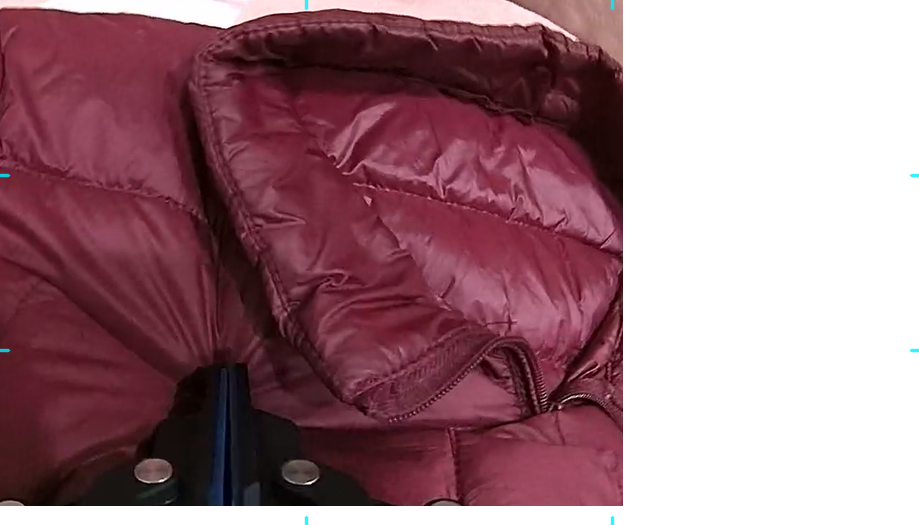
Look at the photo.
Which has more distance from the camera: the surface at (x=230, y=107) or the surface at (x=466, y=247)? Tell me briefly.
The surface at (x=466, y=247) is the more distant one.
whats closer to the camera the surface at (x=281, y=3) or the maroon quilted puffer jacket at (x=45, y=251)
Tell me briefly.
The maroon quilted puffer jacket at (x=45, y=251) is the nearer one.
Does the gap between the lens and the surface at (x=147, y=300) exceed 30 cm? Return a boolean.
false
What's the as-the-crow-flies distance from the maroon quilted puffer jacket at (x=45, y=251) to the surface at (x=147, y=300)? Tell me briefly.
Around 3.0 cm.
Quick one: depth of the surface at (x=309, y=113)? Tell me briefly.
Roughly 15.6 cm from the viewpoint.
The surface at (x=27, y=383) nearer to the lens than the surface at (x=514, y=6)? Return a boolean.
true
